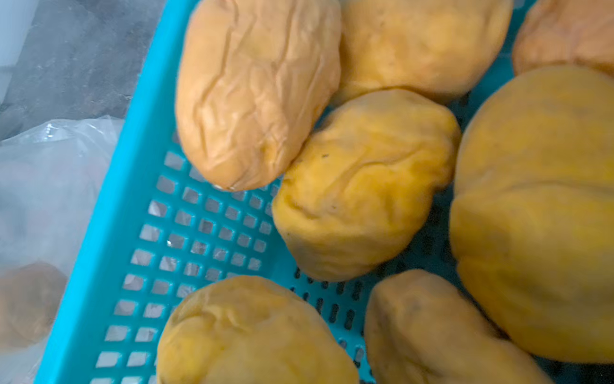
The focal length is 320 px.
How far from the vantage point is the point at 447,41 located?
0.134 metres

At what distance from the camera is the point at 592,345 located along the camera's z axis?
0.098 meters

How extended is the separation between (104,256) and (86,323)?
2.6 centimetres

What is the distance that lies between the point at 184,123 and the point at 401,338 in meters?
0.108

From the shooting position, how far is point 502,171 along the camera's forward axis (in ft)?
0.364

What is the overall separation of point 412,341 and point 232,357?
0.068 metres

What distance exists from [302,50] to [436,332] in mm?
103

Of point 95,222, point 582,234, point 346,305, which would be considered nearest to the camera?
point 582,234

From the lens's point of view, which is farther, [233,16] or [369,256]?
[369,256]

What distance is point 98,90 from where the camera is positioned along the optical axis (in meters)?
0.345

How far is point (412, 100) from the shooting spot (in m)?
0.135

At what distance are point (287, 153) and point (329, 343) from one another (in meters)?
0.069

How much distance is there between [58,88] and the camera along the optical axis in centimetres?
38.7

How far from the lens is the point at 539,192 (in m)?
0.102

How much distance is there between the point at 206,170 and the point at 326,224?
5.2 cm

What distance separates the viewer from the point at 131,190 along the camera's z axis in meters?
0.120

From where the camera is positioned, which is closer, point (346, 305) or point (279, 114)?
point (279, 114)

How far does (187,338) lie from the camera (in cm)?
8.0

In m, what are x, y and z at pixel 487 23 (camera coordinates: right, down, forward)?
(0.064, -0.056, 0.131)

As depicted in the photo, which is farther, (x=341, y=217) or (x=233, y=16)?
(x=341, y=217)

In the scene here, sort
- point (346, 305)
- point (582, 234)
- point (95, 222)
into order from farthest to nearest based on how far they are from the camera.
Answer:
point (346, 305)
point (95, 222)
point (582, 234)

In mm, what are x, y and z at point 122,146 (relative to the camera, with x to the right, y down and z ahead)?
(-77, -18, 123)

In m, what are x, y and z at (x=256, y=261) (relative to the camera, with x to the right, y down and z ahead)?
(-0.031, 0.039, 0.186)
